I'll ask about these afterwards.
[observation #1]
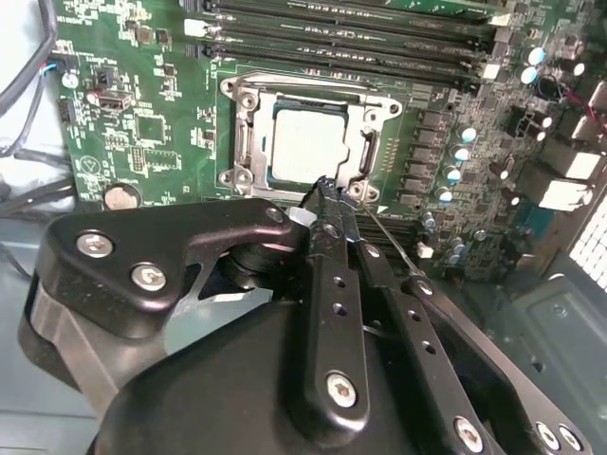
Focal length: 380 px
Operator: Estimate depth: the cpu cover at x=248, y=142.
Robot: The cpu cover at x=248, y=142 is at a depth of 8.6 in.
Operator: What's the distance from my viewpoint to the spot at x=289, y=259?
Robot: Measured from the camera, the spot at x=289, y=259 is 4.4 in away.
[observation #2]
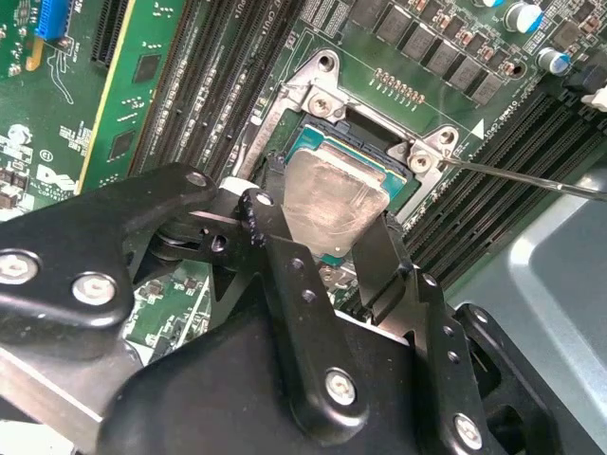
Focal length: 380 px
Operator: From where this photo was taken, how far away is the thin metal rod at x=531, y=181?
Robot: Measured from the camera, the thin metal rod at x=531, y=181 is 4.4 in away.
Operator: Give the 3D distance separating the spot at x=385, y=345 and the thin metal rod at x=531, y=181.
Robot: The distance from the spot at x=385, y=345 to the thin metal rod at x=531, y=181 is 2.7 in.
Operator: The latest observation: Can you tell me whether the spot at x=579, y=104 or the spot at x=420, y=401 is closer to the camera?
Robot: In the comparison between the spot at x=579, y=104 and the spot at x=420, y=401, the closer to the camera is the spot at x=420, y=401.
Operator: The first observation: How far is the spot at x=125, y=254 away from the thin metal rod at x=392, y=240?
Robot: The vector from the spot at x=125, y=254 to the thin metal rod at x=392, y=240 has a length of 8.1 in.
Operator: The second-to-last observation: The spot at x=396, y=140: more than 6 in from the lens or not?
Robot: yes
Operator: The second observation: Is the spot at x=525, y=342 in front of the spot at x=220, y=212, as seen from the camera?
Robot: no
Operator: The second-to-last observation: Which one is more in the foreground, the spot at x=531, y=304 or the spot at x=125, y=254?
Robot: Of the spot at x=531, y=304 and the spot at x=125, y=254, the camera is closer to the spot at x=125, y=254.
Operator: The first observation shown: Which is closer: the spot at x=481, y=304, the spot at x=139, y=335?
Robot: Checking the spot at x=481, y=304 against the spot at x=139, y=335, the one with less depth is the spot at x=139, y=335.
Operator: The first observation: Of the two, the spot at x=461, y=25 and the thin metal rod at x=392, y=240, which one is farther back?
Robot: Of the pair the spot at x=461, y=25 and the thin metal rod at x=392, y=240, the one farther out is the thin metal rod at x=392, y=240.
